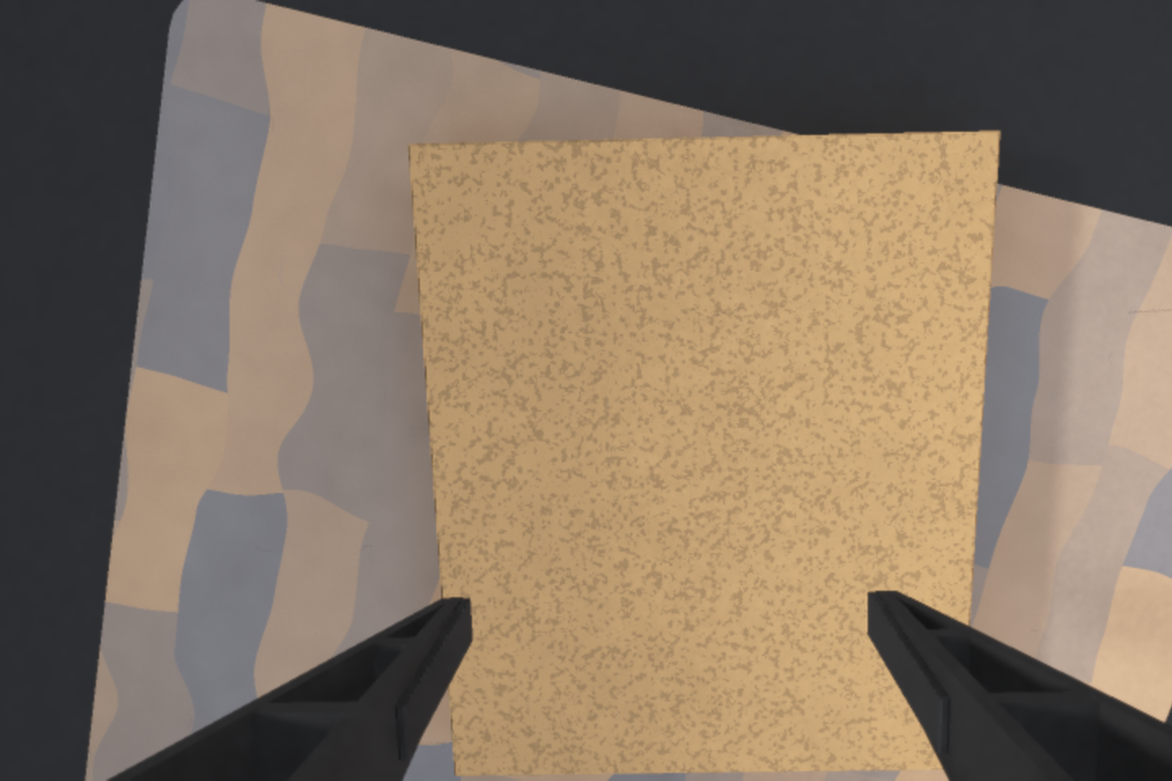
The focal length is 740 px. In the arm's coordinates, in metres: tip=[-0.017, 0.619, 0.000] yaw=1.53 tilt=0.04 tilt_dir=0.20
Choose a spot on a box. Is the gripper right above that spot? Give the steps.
Box: pixel (700, 438)
Going straight down, the gripper lands at: (663, 482)
Gap right in the image ≈ 0.011 m
Gap up in the image ≈ 0.013 m
Image right, in the arm's axes = (cos(yaw), sin(yaw)) = (cos(1.53), sin(1.53)) = (0.041, 0.999)
Image up, in the arm's axes = (-sin(yaw), cos(yaw)) = (-0.999, 0.041)
Move = gap right × image right + gap up × image up = 0.011 × (0.041, 0.999) + 0.013 × (-0.999, 0.041) = (-0.013, 0.012) m
New position = tip + move = (-0.017, 0.619) + (-0.013, 0.012) = (-0.030, 0.631) m
Distance to move = √((-0.013)² + 0.012²) = 0.018 m
Lined up (within 0.02 m)? 0.018 < 0.02, so yes
